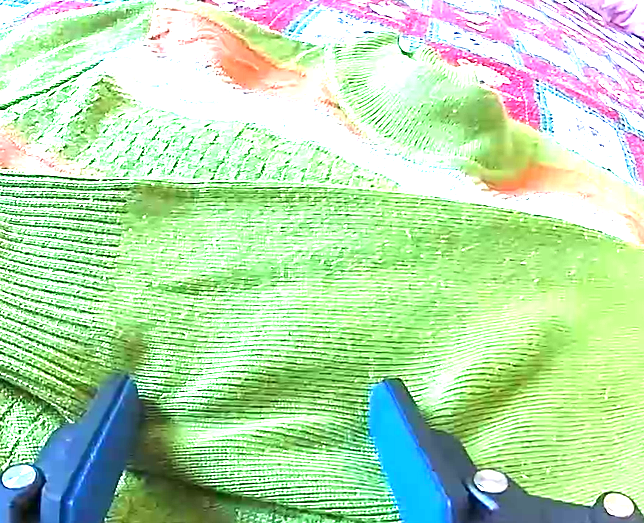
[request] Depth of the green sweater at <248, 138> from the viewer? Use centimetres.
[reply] 17.7 centimeters
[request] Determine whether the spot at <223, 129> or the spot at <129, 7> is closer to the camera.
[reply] the spot at <223, 129>
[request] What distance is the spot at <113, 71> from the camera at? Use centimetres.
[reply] 19.2 centimeters
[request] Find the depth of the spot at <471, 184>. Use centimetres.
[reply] 20.0 centimeters
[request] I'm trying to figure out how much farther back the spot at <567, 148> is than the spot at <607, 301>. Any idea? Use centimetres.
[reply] 10.1 centimeters
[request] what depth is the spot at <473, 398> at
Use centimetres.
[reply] 11.9 centimeters
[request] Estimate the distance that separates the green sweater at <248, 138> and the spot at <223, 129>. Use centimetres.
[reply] 1.2 centimeters
